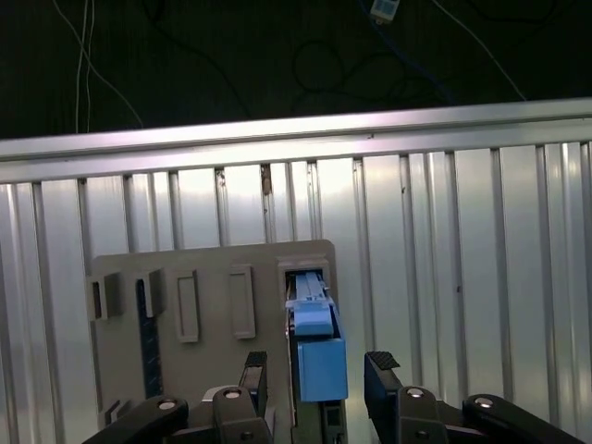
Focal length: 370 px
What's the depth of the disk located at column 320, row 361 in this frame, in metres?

Maybe 0.157 m.

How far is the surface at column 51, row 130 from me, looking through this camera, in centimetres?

I'd say 113.9 cm.

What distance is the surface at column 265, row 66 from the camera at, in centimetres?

Estimated at 112.1 cm.

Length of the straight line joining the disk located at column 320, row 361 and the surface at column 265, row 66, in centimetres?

Roughly 111.3 cm.

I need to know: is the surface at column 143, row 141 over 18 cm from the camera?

Yes.

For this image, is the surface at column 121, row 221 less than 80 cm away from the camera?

Yes.

